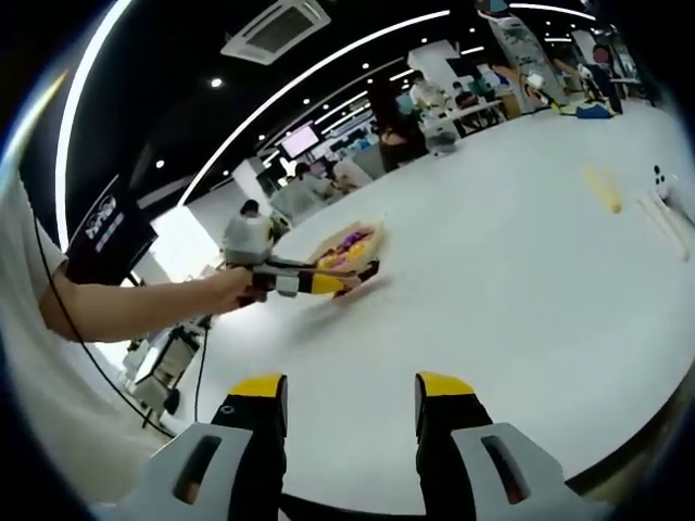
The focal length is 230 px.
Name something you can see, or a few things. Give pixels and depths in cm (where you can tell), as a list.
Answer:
- tray (348, 246)
- tabletop (521, 271): 20.8 cm
- snack bar (363, 276): 34.3 cm

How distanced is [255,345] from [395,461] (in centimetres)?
38.0

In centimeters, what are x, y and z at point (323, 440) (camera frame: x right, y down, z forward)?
(-2.9, 17.6, 18.7)

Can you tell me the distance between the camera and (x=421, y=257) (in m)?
0.349

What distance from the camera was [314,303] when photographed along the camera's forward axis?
1.435 feet

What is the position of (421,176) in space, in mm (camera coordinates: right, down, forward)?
(240, -316, 714)

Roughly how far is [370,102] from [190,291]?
119.6 centimetres

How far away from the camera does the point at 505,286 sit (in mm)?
211

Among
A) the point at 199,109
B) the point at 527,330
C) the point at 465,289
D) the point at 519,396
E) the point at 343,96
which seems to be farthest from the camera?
the point at 343,96

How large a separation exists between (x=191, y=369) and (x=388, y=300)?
664mm

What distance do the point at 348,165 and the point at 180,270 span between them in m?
4.020

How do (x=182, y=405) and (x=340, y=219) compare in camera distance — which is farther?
(x=340, y=219)

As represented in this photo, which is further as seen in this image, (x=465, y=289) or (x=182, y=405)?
(x=182, y=405)

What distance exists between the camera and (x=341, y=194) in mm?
2210

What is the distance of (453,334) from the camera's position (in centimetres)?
21.0

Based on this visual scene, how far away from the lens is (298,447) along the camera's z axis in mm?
190

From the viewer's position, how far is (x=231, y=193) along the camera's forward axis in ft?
16.862

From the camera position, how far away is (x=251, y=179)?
195.17 inches
